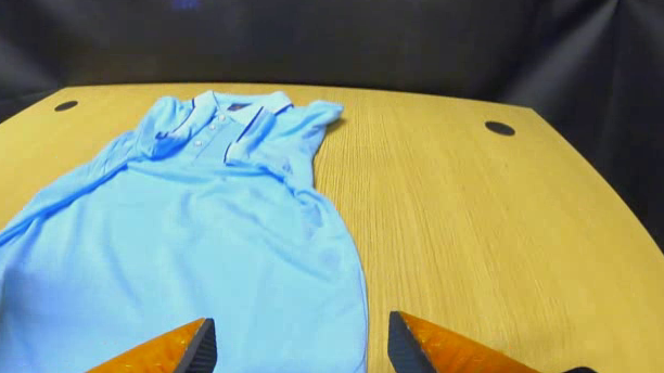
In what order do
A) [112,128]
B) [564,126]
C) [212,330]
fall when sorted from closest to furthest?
1. [212,330]
2. [112,128]
3. [564,126]

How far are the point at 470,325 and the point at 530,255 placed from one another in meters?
0.116

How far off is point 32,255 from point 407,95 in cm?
66.0

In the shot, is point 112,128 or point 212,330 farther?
point 112,128

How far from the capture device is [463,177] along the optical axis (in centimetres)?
40.4

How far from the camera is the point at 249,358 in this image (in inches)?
7.96

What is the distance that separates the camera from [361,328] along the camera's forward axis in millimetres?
226

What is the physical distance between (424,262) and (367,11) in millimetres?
520

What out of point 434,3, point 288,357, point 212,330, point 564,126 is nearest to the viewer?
point 212,330

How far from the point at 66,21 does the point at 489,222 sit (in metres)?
0.856

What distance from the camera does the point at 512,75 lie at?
650 millimetres

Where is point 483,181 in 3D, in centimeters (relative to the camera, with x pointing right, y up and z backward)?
(18.7, 0.6, -40.0)

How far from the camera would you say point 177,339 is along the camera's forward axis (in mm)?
114

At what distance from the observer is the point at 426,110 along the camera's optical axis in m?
0.584

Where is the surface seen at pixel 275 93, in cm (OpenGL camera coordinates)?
(-9.5, 17.8, -56.3)

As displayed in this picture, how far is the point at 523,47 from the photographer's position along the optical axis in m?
0.606

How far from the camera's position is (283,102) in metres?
0.549

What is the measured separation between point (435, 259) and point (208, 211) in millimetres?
216

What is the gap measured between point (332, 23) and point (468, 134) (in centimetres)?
33.5

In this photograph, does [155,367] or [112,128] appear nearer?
[155,367]

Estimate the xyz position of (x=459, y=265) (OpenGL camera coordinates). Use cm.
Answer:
(11.3, -7.8, -28.4)

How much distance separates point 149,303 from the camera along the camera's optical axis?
0.226 m

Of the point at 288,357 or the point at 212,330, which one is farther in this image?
the point at 288,357
